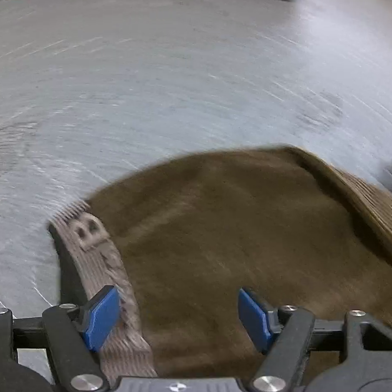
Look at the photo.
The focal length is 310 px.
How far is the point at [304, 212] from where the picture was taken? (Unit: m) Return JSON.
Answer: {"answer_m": 0.278}
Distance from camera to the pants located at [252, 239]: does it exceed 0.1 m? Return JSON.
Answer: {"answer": true}
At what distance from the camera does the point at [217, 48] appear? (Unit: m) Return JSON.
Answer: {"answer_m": 0.429}
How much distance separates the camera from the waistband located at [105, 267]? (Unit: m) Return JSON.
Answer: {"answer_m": 0.218}
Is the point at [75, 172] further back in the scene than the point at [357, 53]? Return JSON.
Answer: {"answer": false}
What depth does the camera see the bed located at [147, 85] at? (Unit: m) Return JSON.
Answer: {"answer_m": 0.363}
